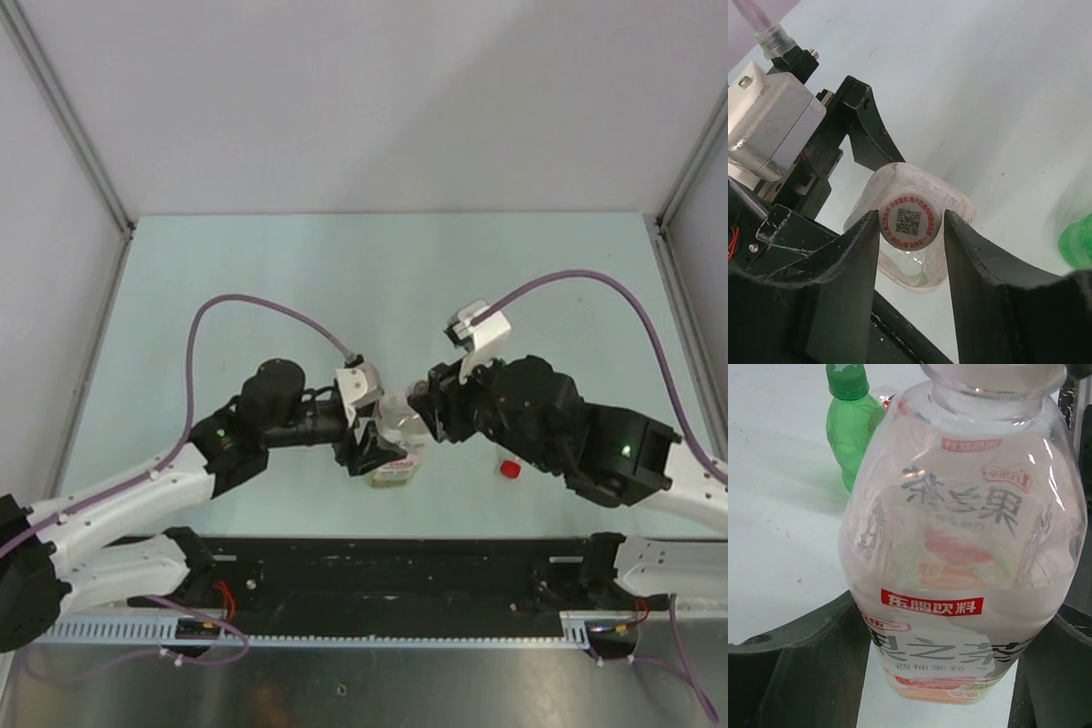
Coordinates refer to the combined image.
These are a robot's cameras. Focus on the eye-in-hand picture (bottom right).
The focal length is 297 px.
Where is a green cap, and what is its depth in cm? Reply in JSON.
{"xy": [848, 379], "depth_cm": 22.9}
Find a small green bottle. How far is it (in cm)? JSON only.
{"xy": [850, 432], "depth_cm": 26.3}
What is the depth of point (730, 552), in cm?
32.3
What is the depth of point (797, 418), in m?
0.404
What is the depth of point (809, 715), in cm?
7.7
